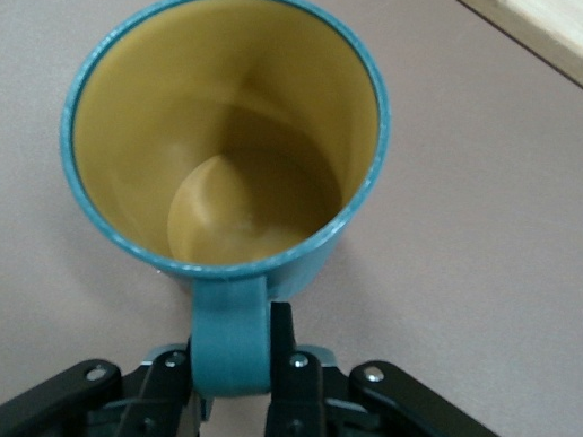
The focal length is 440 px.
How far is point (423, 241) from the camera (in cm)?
20.6
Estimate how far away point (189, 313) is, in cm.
18.4
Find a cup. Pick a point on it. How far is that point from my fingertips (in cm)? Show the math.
Where the fingertips would meet: pixel (246, 345), depth ≈ 16.4 cm
Cup: pixel (226, 119), depth ≈ 17.5 cm
Ahead = object depth − fingertip depth = 17.5 − 16.4 = 1.1 cm
Right of the fingertips ≈ -0.8 cm
Down from the fingertips ≈ -8.7 cm
Straight-line distance = √(ahead² + right² + down²) = √(1.1² + (-0.8)² + (-8.7)²) = 8.8 cm
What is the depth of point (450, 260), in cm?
20.3
